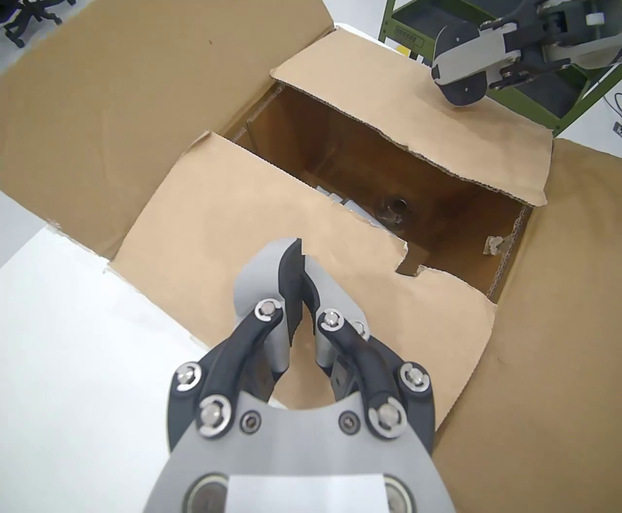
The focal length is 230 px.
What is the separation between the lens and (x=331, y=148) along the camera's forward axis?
1.215ft

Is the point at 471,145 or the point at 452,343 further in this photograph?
the point at 471,145

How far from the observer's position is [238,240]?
16.0cm

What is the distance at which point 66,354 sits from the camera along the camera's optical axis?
28.9 cm

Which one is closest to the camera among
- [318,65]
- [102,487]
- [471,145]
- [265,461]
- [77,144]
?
[265,461]

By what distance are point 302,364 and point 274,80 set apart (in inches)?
9.29

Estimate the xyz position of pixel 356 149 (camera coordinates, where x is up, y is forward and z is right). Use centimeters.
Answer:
(16.9, 35.1, 8.3)

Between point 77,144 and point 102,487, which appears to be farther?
point 102,487

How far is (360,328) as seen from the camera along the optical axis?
0.088 m

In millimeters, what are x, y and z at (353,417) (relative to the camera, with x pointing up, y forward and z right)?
(-43, 62, 14)

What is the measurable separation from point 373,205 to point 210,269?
0.885 ft

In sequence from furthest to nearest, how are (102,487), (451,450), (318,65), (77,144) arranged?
(102,487), (318,65), (77,144), (451,450)

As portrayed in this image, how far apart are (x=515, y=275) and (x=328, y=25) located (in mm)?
279

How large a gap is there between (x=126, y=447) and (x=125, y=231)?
0.912 ft

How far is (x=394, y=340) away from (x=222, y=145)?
189 mm

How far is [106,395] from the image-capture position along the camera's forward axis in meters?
0.275

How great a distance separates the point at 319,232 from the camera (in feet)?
0.527

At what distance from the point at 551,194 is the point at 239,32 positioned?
28.0 cm

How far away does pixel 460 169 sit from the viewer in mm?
166

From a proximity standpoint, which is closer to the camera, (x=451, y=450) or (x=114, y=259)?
(x=451, y=450)

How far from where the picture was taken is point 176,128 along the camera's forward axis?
171mm

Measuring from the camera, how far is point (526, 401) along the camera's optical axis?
4.65 inches

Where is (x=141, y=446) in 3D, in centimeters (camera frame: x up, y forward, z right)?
(-22.5, 25.9, -19.4)
